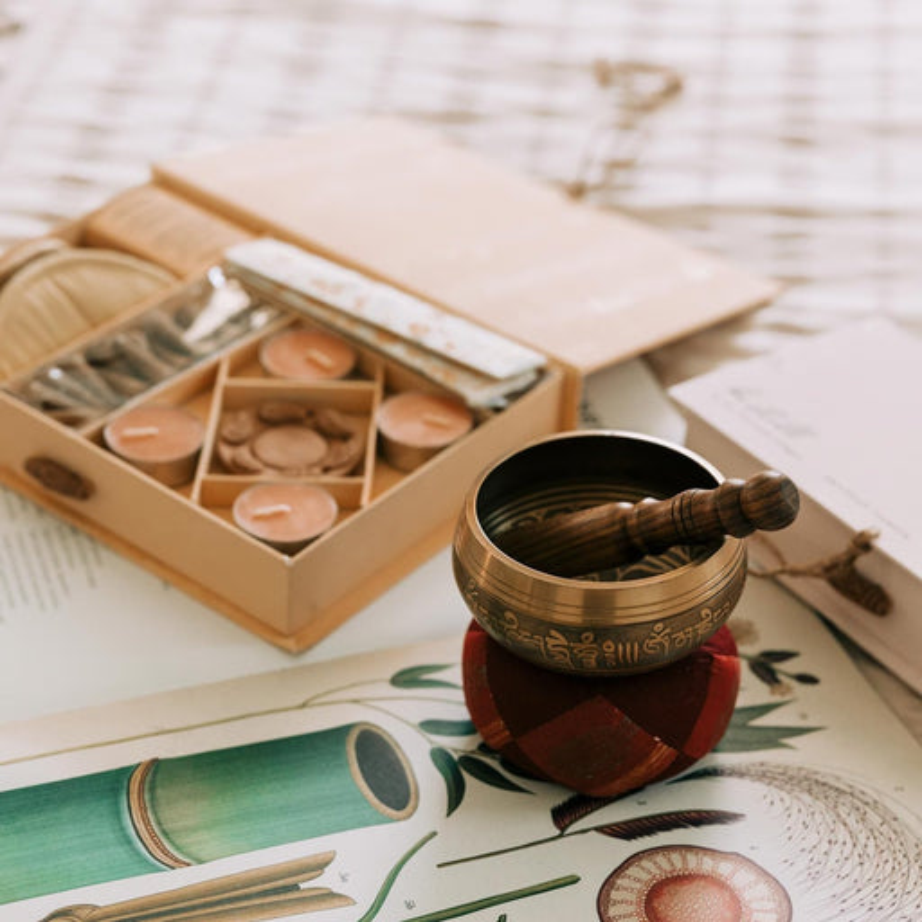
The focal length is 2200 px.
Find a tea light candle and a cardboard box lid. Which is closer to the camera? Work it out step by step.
Tea light candle: at (285, 514), depth ≈ 79.5 cm
Cardboard box lid: at (472, 238), depth ≈ 95.4 cm
Compare the depths: 79.5 < 95.4
Closer to the camera: tea light candle
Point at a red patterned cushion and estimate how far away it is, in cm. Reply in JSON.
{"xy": [600, 714], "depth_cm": 68.3}
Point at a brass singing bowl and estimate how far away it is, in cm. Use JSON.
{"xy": [600, 600], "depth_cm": 65.3}
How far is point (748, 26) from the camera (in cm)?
119.7
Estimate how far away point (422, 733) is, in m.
0.739
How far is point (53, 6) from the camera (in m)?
1.197
